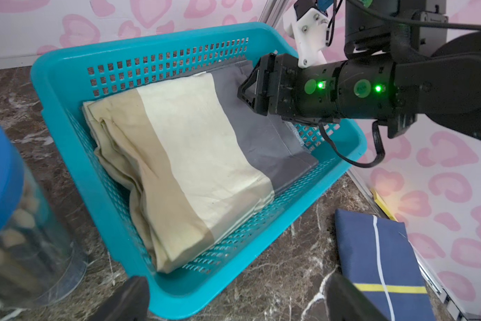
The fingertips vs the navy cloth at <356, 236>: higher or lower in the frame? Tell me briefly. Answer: In the frame, the fingertips appear lower than the navy cloth at <356, 236>.
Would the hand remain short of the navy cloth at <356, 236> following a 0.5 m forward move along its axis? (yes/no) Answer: No.
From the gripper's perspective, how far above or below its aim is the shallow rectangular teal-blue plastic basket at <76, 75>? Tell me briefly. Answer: Around 0.046 m up, I think.
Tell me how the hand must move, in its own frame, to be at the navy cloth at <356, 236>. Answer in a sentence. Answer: In gripper coordinates, the offset from the fingertips to the navy cloth at <356, 236> is 0.184 m right, 0.187 m down and 0.213 m forward.
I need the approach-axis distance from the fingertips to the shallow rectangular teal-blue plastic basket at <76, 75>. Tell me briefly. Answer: Approximately 0.189 m.
